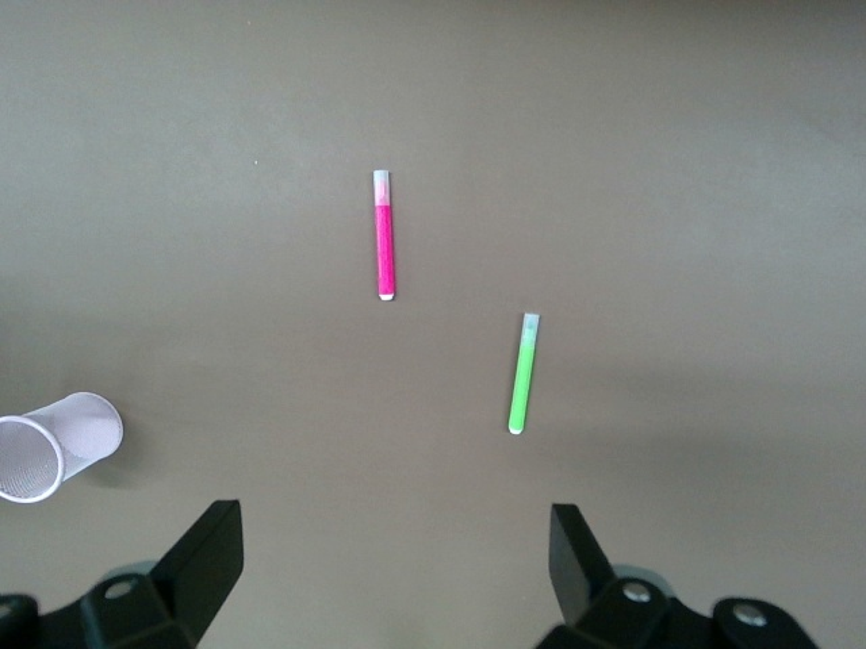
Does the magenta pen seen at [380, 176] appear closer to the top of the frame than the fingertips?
Yes.

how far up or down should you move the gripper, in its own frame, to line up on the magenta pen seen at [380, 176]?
16.9 centimetres up.

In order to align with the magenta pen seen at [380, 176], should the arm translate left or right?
left

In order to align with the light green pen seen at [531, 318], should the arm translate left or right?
right

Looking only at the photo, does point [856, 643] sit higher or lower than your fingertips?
Lower.

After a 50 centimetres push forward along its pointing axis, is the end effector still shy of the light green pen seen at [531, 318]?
No.

